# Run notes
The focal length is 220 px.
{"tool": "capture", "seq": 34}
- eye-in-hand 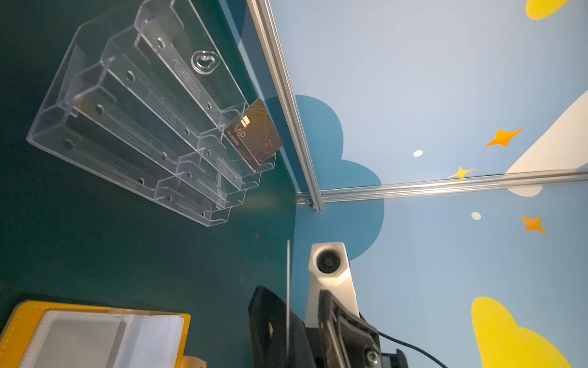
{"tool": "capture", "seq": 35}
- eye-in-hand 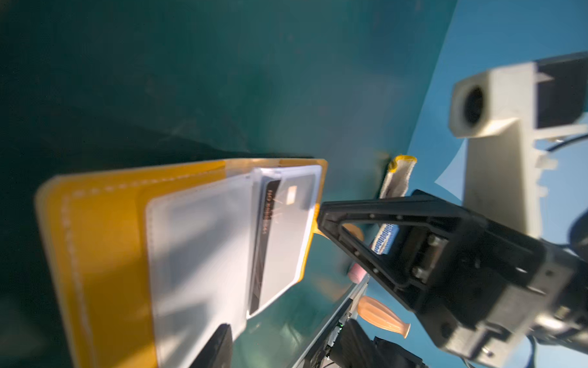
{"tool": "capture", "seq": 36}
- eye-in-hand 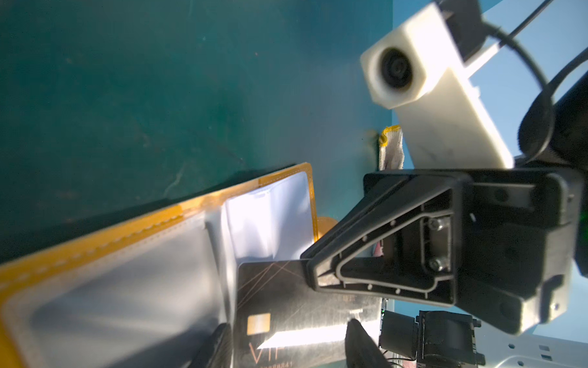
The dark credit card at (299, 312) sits 10 centimeters from the camera.
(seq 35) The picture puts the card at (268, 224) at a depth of 13 centimeters.
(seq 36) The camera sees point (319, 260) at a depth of 11 centimeters.
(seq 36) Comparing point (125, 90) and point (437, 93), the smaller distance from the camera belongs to point (125, 90).
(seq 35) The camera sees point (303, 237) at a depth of 17 centimeters.
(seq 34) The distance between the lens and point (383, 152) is 69 centimeters.
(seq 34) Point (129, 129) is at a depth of 18 centimeters.
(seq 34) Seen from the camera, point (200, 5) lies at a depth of 35 centimeters.
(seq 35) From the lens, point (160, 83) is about 7 centimeters away.
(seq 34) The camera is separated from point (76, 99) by 14 centimeters.
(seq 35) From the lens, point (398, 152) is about 46 centimeters away.
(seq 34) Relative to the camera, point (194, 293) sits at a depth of 27 centimeters.
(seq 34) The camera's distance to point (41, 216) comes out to 14 centimeters.
